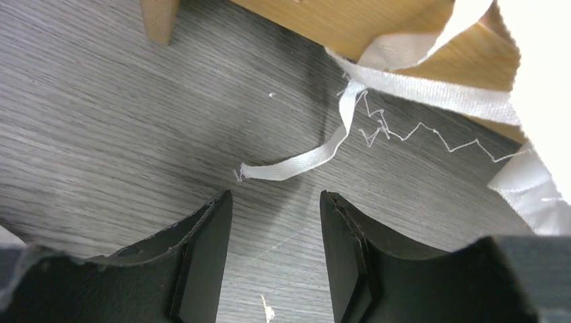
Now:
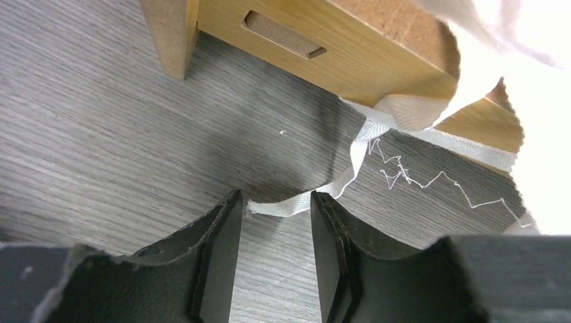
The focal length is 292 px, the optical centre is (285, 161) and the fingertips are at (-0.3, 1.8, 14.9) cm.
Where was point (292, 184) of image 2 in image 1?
[284, 147]
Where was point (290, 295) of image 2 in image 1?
[288, 260]
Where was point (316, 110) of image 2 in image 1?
[304, 71]
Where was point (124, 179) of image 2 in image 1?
[111, 147]
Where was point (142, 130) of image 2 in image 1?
[127, 95]
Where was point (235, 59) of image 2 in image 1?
[219, 19]
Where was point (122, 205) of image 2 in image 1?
[112, 174]
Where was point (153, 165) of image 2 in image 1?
[141, 131]
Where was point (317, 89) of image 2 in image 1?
[304, 48]
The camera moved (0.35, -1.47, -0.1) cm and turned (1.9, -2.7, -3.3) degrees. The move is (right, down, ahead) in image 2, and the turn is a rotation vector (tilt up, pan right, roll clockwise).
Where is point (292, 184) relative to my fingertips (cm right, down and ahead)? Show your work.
Match in image 1: (284, 147)
Lens distortion: small
Corrected for the turn = (284, 147) rotated by (-1.9, 2.7, 3.3) degrees = (298, 157)
Disparity in y = 157 - 184 = -27 px
Pixels from centre = 157 - 161 = -4 px
Depth = (focal length * move down - pixels from centre * move ahead) / disparity = (292 * (-1.47) - (-4) * (-0.1)) / (-27) = (-429.24 - 0.4) / (-27) = -429.64 / (-27) = 15.9 cm
Right of the camera = (x - centre x) * depth / focal length = (292 - 285) * 15.9 / 292 = 0.4 cm
Down from the camera = (y - centre y) * depth / focal length = (184 - 161) * 15.9 / 292 = 1.3 cm
From the fingertips = (right, down, depth) - fingertips = (0.4, 1.3, 15.9) - (-0.3, 1.8, 14.9) = (0.7, -0.5, 1.0) cm
Would the fingertips close on that exact spot? maybe
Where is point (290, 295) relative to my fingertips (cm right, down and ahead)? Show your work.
Match in image 1: (288, 260)
Lens distortion: small
Corrected for the turn = (288, 260) rotated by (-1.9, 2.7, 3.3) degrees = (296, 271)
Disparity in y = 271 - 295 = -24 px
Pixels from centre = 271 - 161 = 110 px
Depth = (focal length * move down - pixels from centre * move ahead) / disparity = (292 * (-1.47) - 110 * (-0.1)) / (-24) = (-429.24 - (-11)) / (-24) = -418.24 / (-24) = 17.4 cm
Right of the camera = (x - centre x) * depth / focal length = (290 - 285) * 17.4 / 292 = 0.3 cm
Down from the camera = (y - centre y) * depth / focal length = (295 - 161) * 17.4 / 292 = 8.0 cm
From the fingertips = (right, down, depth) - fingertips = (0.3, 8.0, 17.4) - (-0.3, 1.8, 14.9) = (0.6, 6.2, 2.5) cm
Would the fingertips close on that exact spot? no
